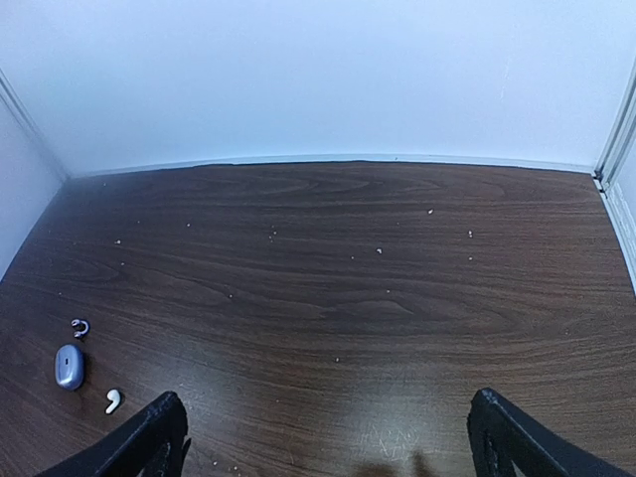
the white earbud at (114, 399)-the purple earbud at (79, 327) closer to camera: the white earbud
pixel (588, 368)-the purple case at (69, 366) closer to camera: pixel (588, 368)
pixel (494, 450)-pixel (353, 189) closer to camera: pixel (494, 450)
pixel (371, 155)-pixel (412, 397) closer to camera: pixel (412, 397)
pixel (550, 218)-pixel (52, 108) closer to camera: pixel (550, 218)
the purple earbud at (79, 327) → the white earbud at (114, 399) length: 5.7 in
